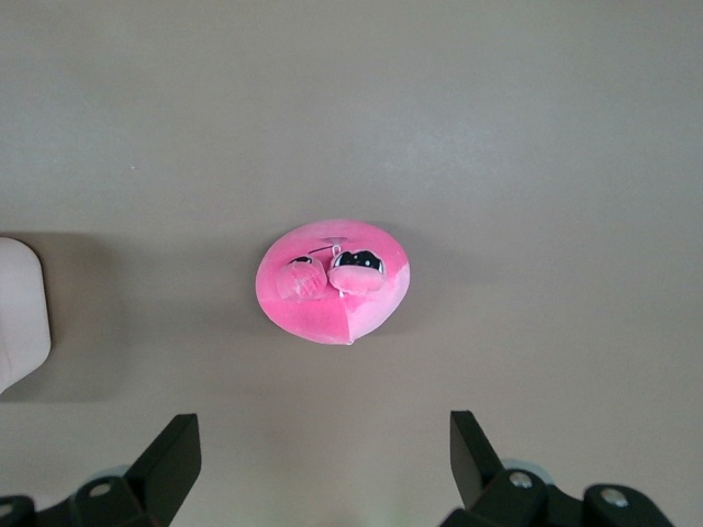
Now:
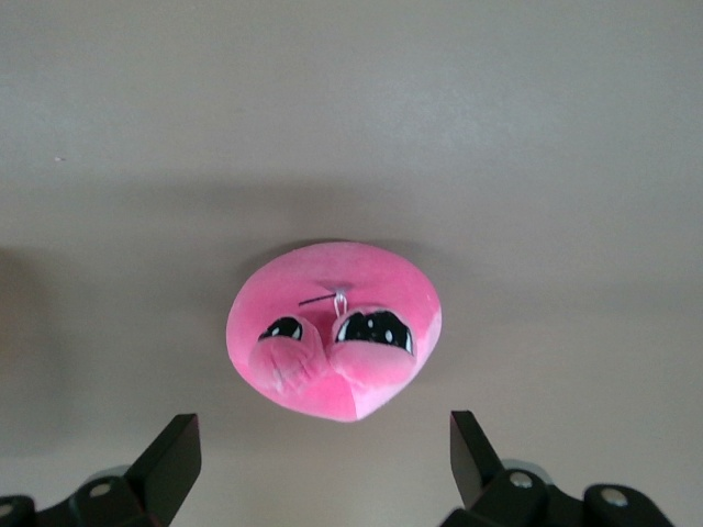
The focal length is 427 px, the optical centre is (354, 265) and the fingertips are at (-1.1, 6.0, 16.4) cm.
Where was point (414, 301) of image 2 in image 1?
[388, 253]
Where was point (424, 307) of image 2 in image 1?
[395, 258]
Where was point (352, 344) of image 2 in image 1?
[343, 267]
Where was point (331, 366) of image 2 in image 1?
[330, 283]
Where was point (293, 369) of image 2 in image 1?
[306, 278]
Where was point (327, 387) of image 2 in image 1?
[328, 306]
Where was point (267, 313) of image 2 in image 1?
[289, 258]
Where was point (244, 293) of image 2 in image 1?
[269, 253]
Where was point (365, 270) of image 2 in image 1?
[353, 232]
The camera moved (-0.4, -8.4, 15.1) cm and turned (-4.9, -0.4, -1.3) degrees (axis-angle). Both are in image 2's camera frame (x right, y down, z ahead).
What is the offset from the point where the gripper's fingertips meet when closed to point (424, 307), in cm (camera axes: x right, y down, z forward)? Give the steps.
Match in image 1: (395, 258)
Lens distortion: small
Corrected for the turn = (395, 258) rotated by (4.9, 0.4, 1.3) degrees = (399, 222)
Shift in y = 222 − 307 = -85 px
Pixels from centre = 222 − 265 = -43 px
Depth = (focal length × move down − pixels from centre × move ahead) ÷ shift = (427 × (-8.4) − (-43) × 15.1) ÷ (-85) = (-3586.8 − (-649.3)) ÷ (-85) = -2937.5 ÷ (-85) = 34.6 cm
Right of the camera = (x − centre x) × depth ÷ focal length = (424 − 354) × 34.6 ÷ 427 = 5.7 cm
Down from the camera = (y − centre y) × depth ÷ focal length = (307 − 265) × 34.6 ÷ 427 = 3.4 cm
Offset = (right, down, depth) − fingertips = (5.7, 3.4, 34.6) − (-1.1, 6.0, 16.4) = (6.8, -2.6, 18.2) cm
Between the fingers? no
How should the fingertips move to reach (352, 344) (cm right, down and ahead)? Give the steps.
Match in image 1: (343, 267)
Lens distortion: small
Corrected for the turn = (343, 267) rotated by (4.9, 0.4, 1.3) degrees = (346, 230)
Shift in y = 230 − 344 = -114 px
Pixels from centre = 230 − 265 = -35 px
Depth = (focal length × move down − pixels from centre × move ahead) ÷ shift = (427 × (-8.4) − (-35) × 15.1) ÷ (-114) = (-3586.8 − (-528.5)) ÷ (-114) = -3058.3 ÷ (-114) = 26.8 cm
Right of the camera = (x − centre x) × depth ÷ focal length = (352 − 354) × 26.8 ÷ 427 = -0.1 cm
Down from the camera = (y − centre y) × depth ÷ focal length = (344 − 265) × 26.8 ÷ 427 = 5.0 cm
Offset = (right, down, depth) − fingertips = (-0.1, 5.0, 26.8) − (-1.1, 6.0, 16.4) = (1.0, -1.0, 10.4) cm
Between the fingers? no
